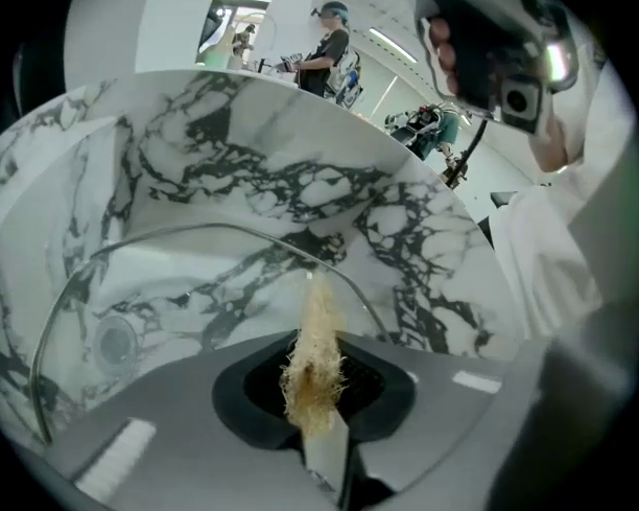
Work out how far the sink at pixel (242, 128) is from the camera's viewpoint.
Its depth is about 116 mm.

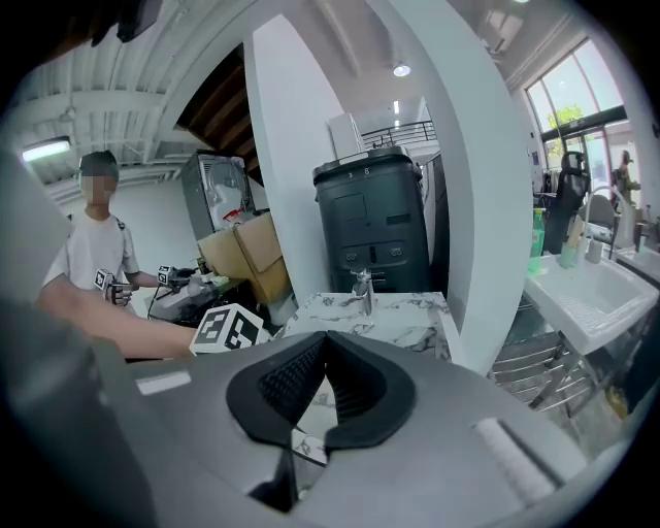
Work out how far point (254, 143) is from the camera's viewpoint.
Its depth is about 1670 mm.

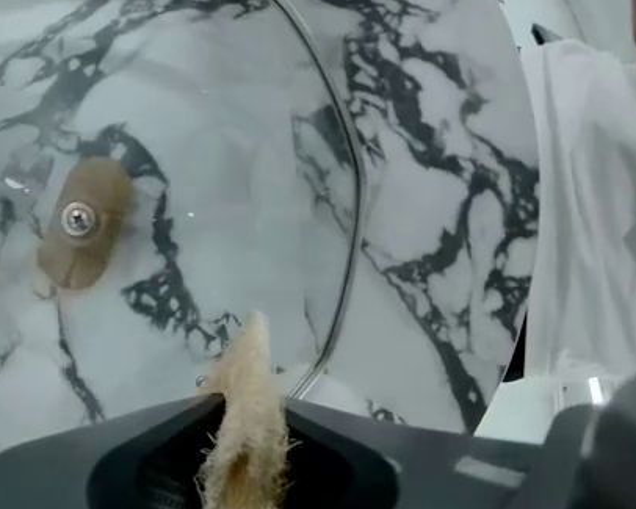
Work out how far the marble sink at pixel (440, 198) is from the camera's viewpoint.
Its depth is about 131 mm.

